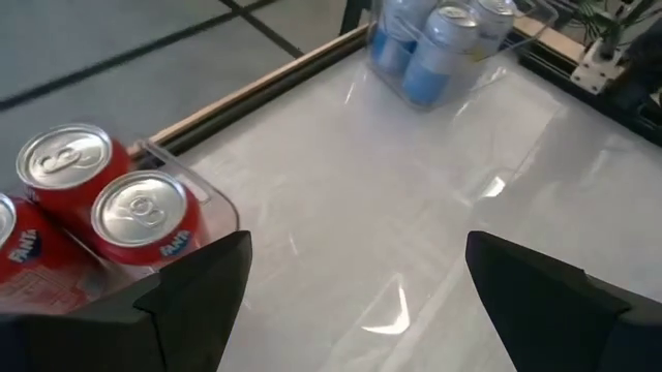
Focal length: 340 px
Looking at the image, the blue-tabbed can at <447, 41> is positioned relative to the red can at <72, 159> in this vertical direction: up.
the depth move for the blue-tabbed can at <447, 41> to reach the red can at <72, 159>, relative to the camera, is closer
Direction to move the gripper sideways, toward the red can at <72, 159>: left.
